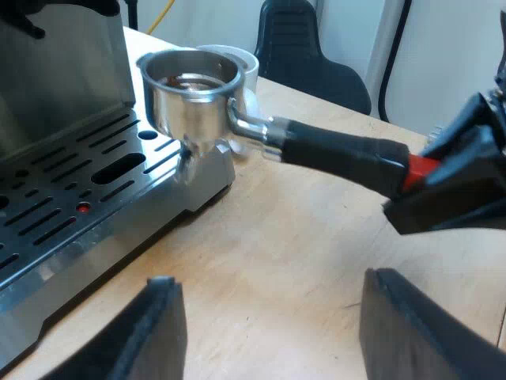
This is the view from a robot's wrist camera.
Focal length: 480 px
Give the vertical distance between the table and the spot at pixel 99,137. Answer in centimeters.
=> 5.7 cm
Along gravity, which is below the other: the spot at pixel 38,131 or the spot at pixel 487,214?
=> the spot at pixel 38,131
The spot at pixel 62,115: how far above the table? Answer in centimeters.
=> 7.4 cm
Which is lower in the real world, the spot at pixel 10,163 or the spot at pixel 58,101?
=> the spot at pixel 10,163
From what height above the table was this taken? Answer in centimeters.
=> 30.4 cm
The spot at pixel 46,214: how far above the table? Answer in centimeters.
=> 5.6 cm
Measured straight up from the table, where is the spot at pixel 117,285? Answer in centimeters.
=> 0.0 cm
